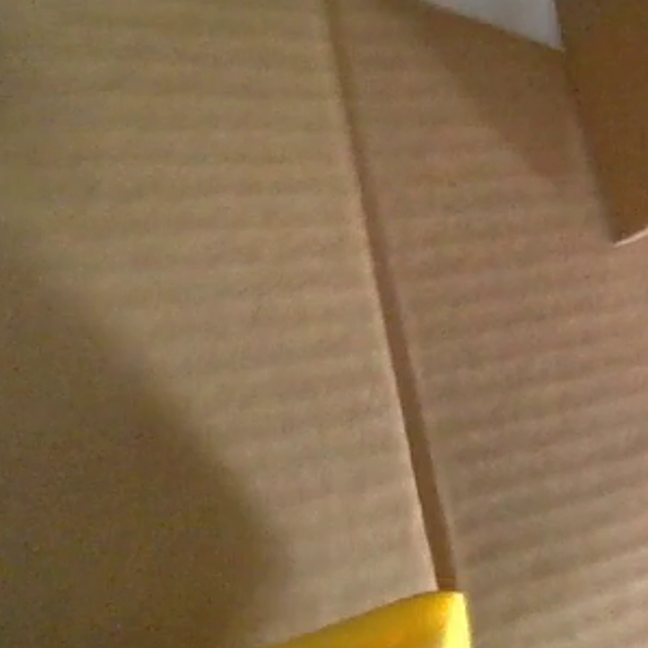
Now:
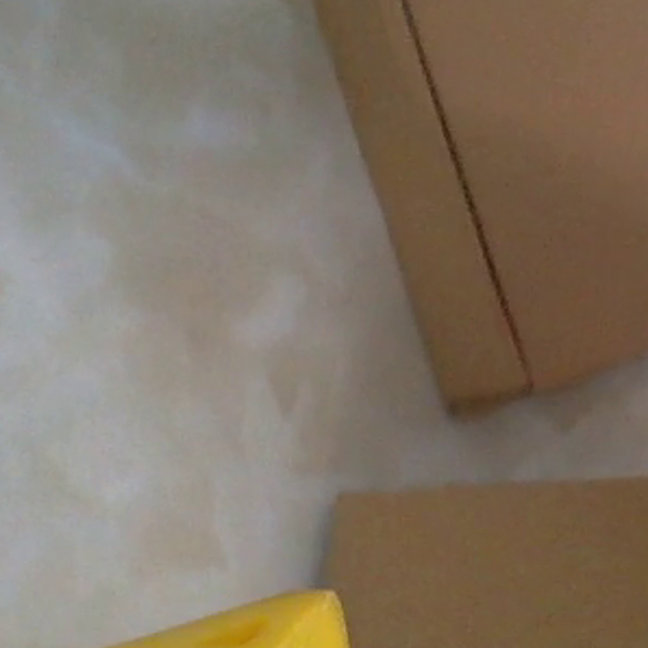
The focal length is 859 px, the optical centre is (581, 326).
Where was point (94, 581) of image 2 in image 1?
out of view
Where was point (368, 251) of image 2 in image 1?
out of view
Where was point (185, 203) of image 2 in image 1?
out of view
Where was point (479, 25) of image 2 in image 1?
out of view
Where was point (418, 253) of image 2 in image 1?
out of view
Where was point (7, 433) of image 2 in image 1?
out of view
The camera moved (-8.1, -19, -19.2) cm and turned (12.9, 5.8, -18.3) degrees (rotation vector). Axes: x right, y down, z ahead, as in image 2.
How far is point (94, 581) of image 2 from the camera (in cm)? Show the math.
In image 1: out of view, so can't triangulate
Depth by eye ≈ 20.9 cm
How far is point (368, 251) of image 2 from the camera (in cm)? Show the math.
In image 1: out of view, so can't triangulate
Depth by eye ≈ 26.9 cm
